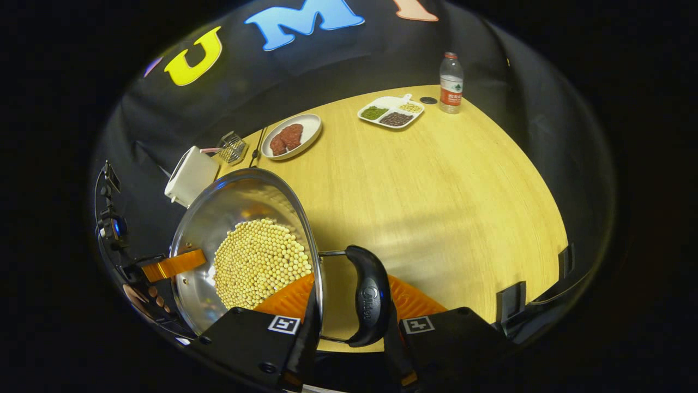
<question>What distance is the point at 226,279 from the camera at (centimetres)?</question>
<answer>Estimated at 18.2 centimetres.</answer>
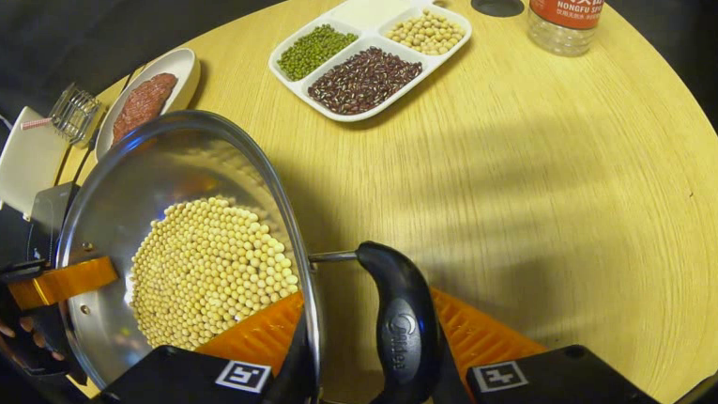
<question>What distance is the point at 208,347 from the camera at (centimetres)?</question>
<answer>Estimated at 8.5 centimetres.</answer>
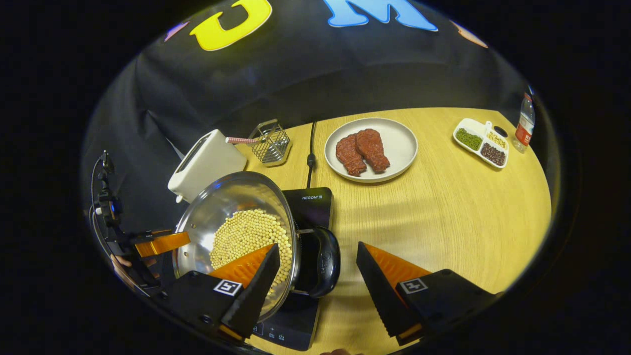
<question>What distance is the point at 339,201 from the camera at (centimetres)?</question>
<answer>Estimated at 29.7 centimetres.</answer>
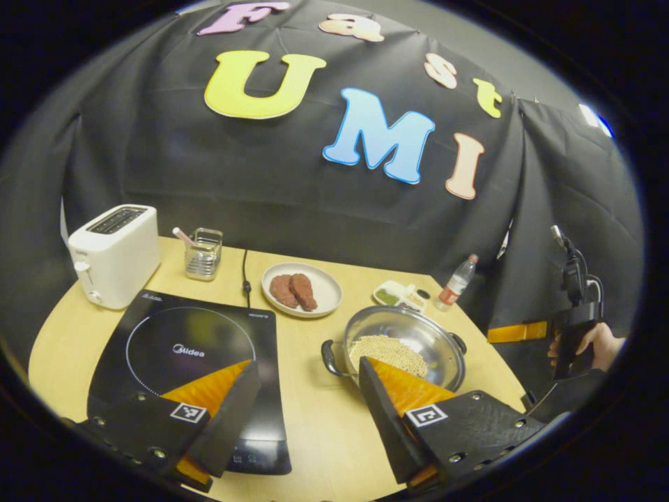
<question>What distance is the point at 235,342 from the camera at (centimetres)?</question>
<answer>Estimated at 31.2 centimetres.</answer>
